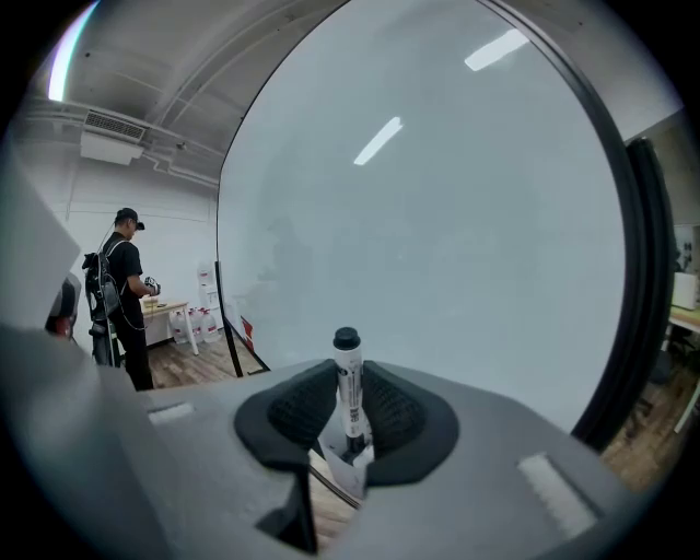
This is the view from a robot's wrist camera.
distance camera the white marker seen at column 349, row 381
Approx. 10.1 cm.
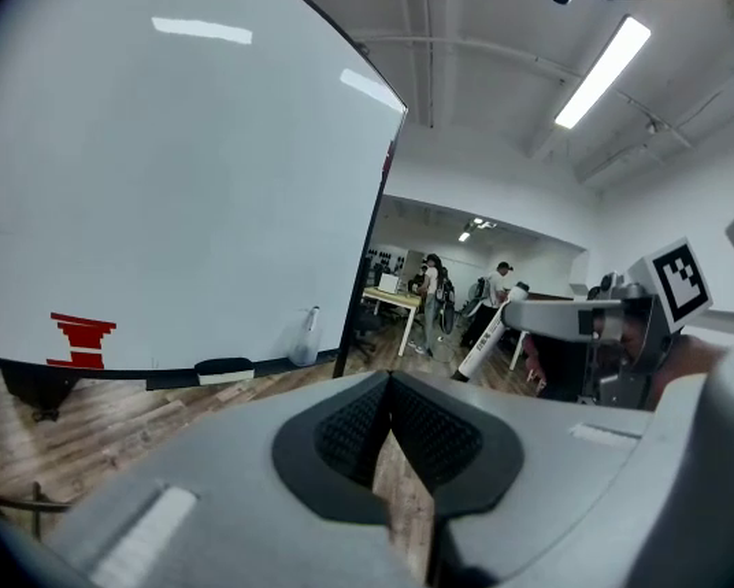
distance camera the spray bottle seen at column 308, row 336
Approx. 53.1 cm.
